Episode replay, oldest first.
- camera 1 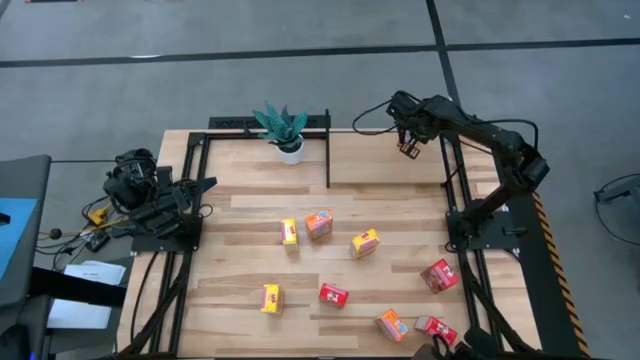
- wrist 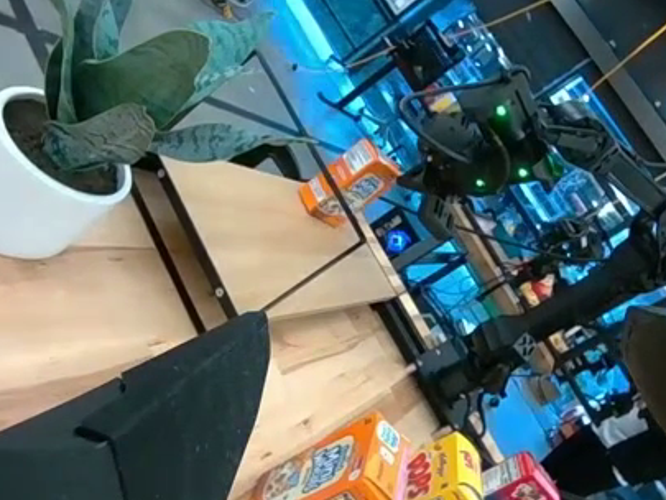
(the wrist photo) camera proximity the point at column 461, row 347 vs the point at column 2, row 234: point at column 2, row 234
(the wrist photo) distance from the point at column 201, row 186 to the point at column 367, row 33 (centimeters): 326.1
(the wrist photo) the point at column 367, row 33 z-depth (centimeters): 348.2
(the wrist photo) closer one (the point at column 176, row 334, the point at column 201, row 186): point at column 176, row 334
